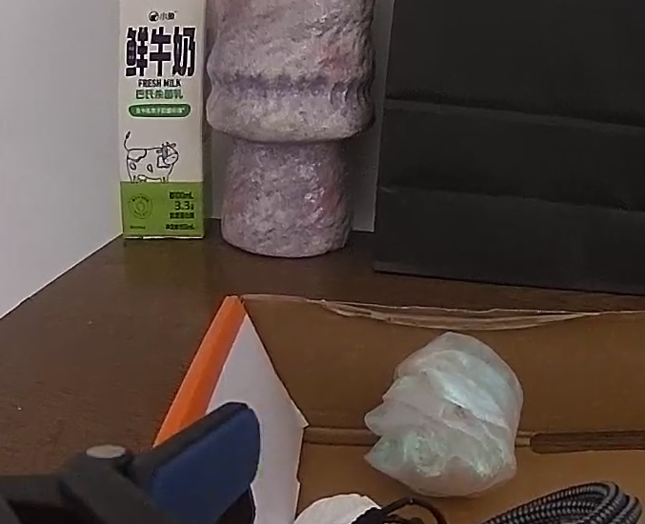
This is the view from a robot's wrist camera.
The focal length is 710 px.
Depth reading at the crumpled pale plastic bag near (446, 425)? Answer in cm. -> 25.0cm
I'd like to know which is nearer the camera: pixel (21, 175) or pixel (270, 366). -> pixel (270, 366)
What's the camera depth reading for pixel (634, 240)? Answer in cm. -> 48.5cm
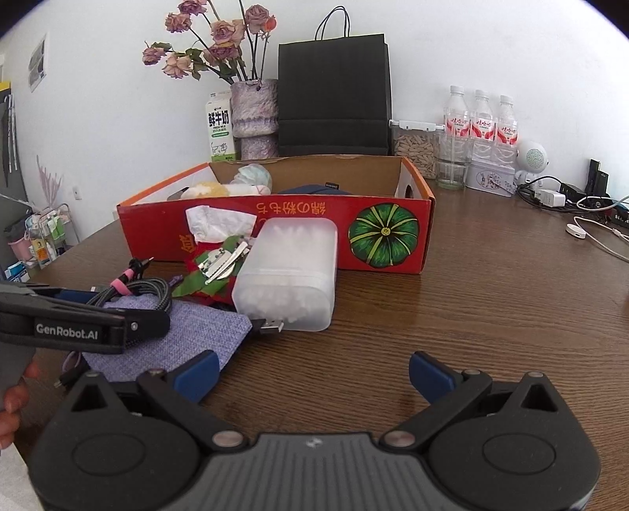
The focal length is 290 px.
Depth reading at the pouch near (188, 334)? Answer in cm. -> 18.2cm
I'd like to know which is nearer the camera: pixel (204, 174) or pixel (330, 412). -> pixel (330, 412)
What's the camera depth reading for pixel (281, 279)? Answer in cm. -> 18.1cm
